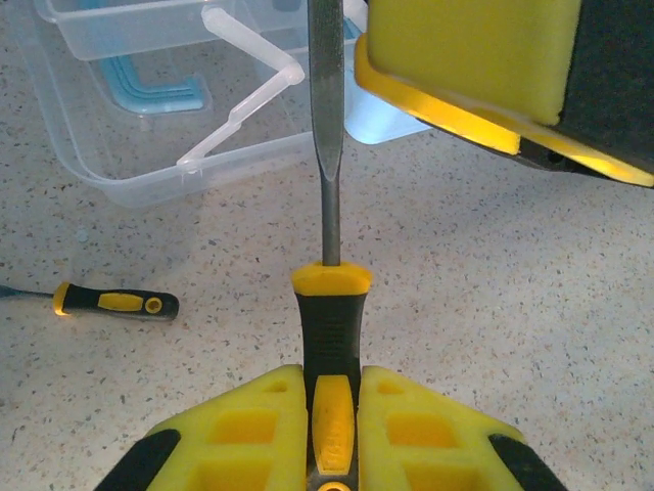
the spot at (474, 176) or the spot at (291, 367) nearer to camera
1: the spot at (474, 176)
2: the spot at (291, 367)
2
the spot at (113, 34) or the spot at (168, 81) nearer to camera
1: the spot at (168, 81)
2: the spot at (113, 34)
2
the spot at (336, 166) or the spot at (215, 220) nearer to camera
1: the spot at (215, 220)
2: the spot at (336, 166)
2
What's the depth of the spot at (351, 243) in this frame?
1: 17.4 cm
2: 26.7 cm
2
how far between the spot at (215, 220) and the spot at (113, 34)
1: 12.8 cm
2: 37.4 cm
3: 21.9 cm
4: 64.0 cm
1
